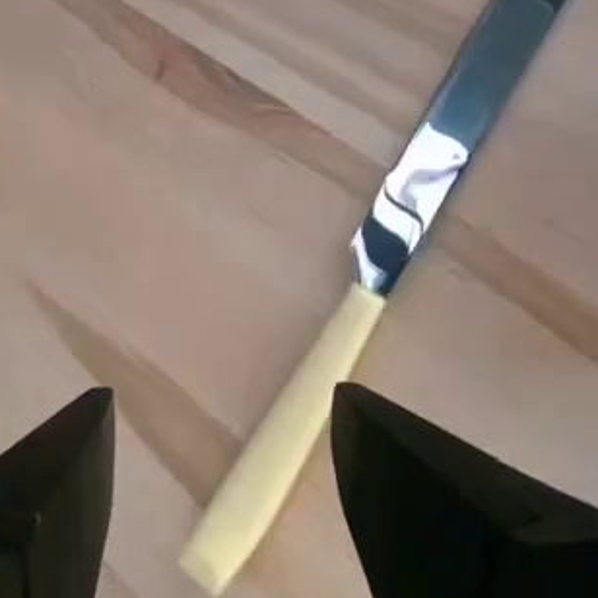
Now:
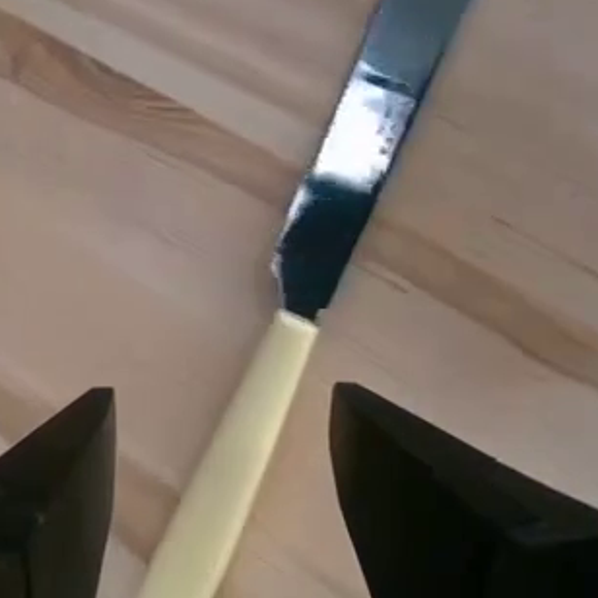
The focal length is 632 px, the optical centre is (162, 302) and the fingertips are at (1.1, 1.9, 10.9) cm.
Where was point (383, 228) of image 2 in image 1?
[450, 222]
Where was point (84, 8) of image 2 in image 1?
[224, 27]
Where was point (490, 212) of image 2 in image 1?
[540, 215]
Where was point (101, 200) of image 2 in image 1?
[214, 184]
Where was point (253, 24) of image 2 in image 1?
[360, 50]
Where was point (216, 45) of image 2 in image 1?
[328, 64]
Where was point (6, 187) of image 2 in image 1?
[136, 168]
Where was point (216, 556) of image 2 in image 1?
[263, 510]
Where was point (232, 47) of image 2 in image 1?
[340, 67]
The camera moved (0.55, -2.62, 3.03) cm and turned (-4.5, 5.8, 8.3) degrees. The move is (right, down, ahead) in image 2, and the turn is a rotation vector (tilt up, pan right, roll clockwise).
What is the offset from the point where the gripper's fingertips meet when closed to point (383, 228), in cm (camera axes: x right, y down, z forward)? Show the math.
Match in image 1: (450, 222)
Lens distortion: small
Without the rotation = (450, 222) rotated by (4.5, -5.8, -8.3) degrees = (362, 140)
Shift in y = 140 - 228 = -88 px
Pixels from centre = 140 - 302 = -162 px
Depth = (focal length · move down - pixels from centre · move ahead) / shift = (632 · (-2.62) - (-162) · 3.03) / (-88) = (-1655.84 - (-490.86)) / (-88) = -1164.98 / (-88) = 13.2 cm
Right of the camera = (x - centre x) · depth / focal length = (383 - 162) · 13.2 / 632 = 4.6 cm
Down from the camera = (y - centre y) · depth / focal length = (228 - 302) · 13.2 / 632 = -1.5 cm
From the fingertips = (right, down, depth) - fingertips = (4.6, -1.5, 13.2) - (1.1, 1.9, 10.9) = (3.5, -3.4, 2.3) cm
Would closing now pinch that exact spot? no
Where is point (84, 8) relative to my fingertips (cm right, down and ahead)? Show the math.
Match in image 1: (224, 27)
Lens distortion: small
Without the rotation = (224, 27) rotated by (4.5, -5.8, -8.3) degrees = (116, -35)
Shift in y = -35 - 8 = -43 px
Pixels from centre = -35 - 302 = -337 px
Depth = (focal length · move down - pixels from centre · move ahead) / shift = (632 · (-2.62) - (-337) · 3.03) / (-43) = (-1655.84 - (-1021.11)) / (-43) = -634.73 / (-43) = 14.8 cm
Right of the camera = (x - centre x) · depth / focal length = (84 - 162) · 14.8 / 632 = -1.8 cm
Down from the camera = (y - centre y) · depth / focal length = (8 - 302) · 14.8 / 632 = -6.9 cm
From the fingertips = (right, down, depth) - fingertips = (-1.8, -6.9, 14.8) - (1.1, 1.9, 10.9) = (-2.9, -8.8, 3.9) cm
Would closing now pinch that exact spot? no
